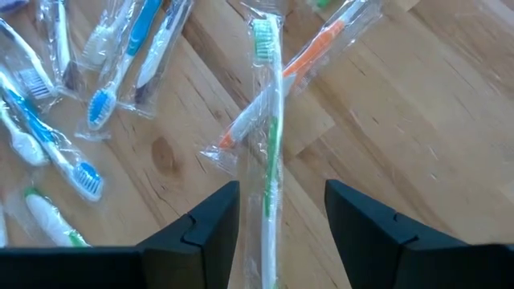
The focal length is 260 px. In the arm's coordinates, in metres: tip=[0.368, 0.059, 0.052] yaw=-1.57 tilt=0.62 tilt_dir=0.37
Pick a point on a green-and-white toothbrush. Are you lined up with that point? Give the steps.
Green-and-white toothbrush: at (269, 137)
Spot straight below the gripper: (302, 192)
Gap right in the picture ≈ -0.020 m
Gap up in the picture ≈ 0.035 m
Picture right, in the arm's axes = (cos(yaw), sin(yaw)) = (cos(-1.57), sin(-1.57)) = (0.001, -1.000)
Picture up, in the arm's axes = (-sin(yaw), cos(yaw)) = (1.000, 0.001)
Move = gap right × picture right + gap up × picture up = -0.020 × (0.001, -1.000) + 0.035 × (1.000, 0.001) = (0.035, 0.020) m
New position = tip + move = (0.368, 0.059) + (0.035, 0.020) = (0.403, 0.079) m
Distance to move = √(0.035² + 0.020²) = 0.040 m
Lined up (within 0.02 m)? 0.040 ≥ 0.02, so no
